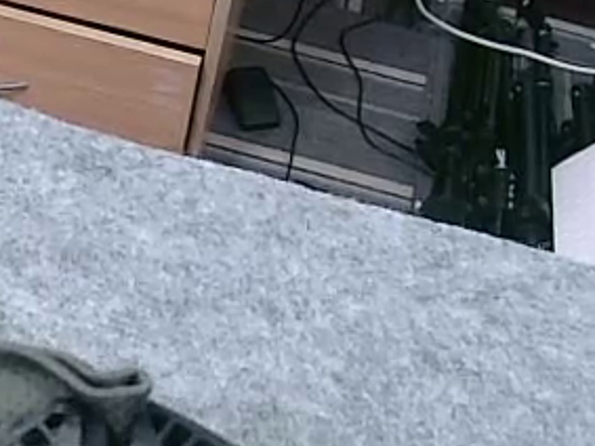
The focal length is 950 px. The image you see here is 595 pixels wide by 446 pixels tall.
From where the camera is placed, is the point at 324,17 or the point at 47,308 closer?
the point at 47,308

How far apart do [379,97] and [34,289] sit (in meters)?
1.100

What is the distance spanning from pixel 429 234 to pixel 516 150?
952 millimetres

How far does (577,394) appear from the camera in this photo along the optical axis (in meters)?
0.232

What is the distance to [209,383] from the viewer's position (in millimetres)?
222

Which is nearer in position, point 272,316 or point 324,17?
point 272,316

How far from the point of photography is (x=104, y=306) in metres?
0.232

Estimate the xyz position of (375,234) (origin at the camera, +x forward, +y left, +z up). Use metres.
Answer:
(0.254, -0.020, -0.003)

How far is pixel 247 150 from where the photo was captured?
1.218m

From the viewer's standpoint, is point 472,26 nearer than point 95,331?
No

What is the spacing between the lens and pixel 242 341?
230 mm

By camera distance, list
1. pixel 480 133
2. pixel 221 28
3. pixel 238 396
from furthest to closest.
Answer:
pixel 480 133 → pixel 221 28 → pixel 238 396

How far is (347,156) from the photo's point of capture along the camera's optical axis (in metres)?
1.228

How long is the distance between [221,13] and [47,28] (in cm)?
17.8

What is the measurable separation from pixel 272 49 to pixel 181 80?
1.207 feet

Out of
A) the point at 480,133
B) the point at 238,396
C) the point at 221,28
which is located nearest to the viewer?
the point at 238,396

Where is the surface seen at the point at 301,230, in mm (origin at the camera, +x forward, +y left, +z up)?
(252, -1, -2)

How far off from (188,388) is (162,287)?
0.095 feet

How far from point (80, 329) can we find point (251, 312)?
0.042m

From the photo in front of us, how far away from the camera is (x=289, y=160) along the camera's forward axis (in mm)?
1216

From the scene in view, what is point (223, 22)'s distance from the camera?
3.070 feet

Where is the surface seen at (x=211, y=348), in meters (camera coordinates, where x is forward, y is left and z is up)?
(0.228, 0.021, -0.030)

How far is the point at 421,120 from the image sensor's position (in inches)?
50.68
